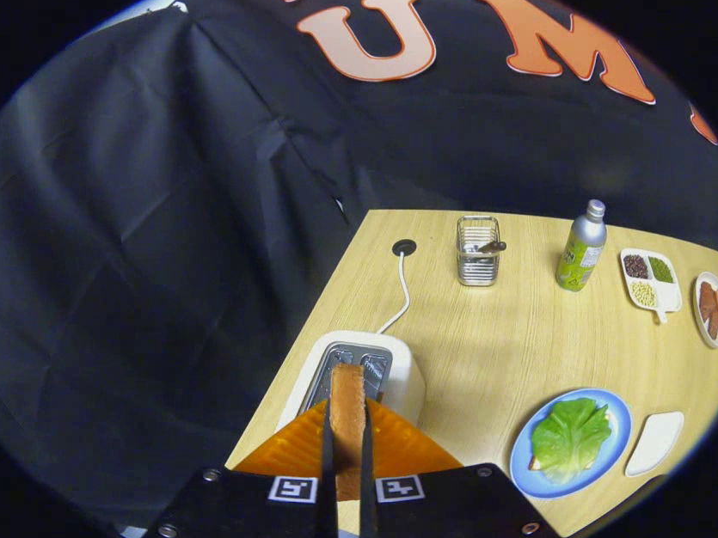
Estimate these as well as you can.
Comparing how far the pale wooden table at 478,346 and the white toaster at 402,372 are from the camera, the farther is the pale wooden table.
The picture puts the spot at 254,156 at a depth of 773 millimetres.
The camera is separated from the metal rack at 473,255 by 433 millimetres.
Between the spot at 291,137 and the spot at 468,100, the one closer to the camera is the spot at 468,100.
In terms of distance to the camera, between the spot at 400,247 and the spot at 308,438 the larger belongs to the spot at 400,247.
